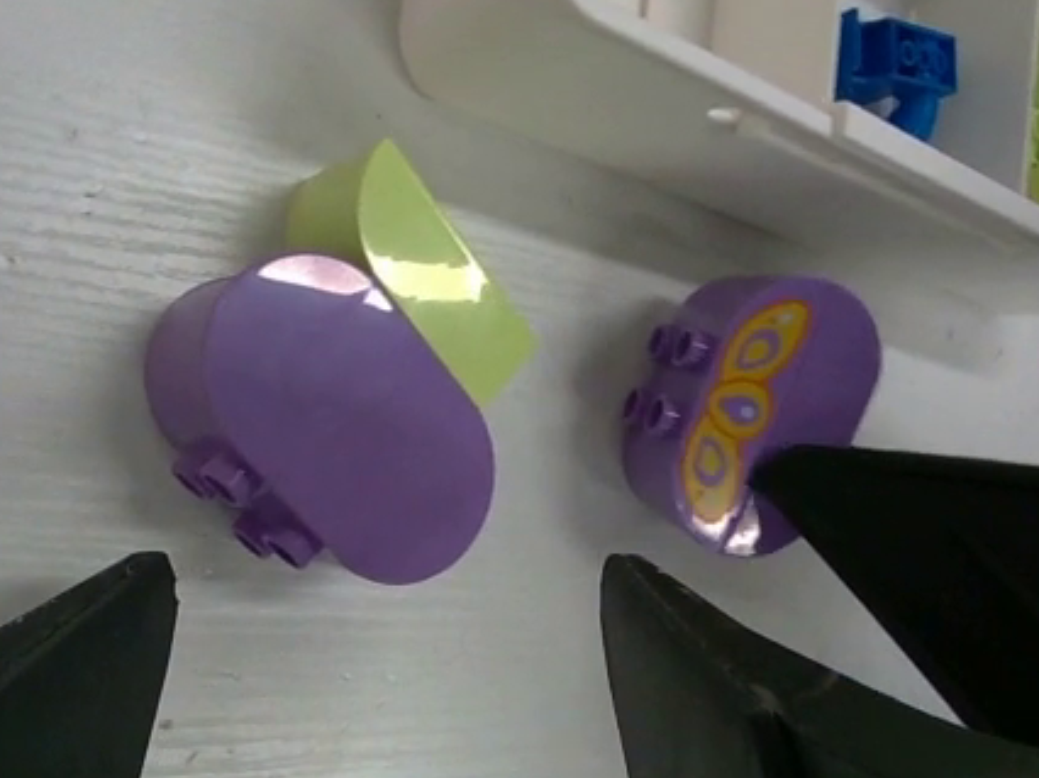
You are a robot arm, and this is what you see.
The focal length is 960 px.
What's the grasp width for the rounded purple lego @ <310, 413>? 0.043 meters
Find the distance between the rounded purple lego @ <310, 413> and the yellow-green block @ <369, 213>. 0.036 meters
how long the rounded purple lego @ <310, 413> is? 0.065 meters
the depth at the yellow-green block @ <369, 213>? 0.160 meters
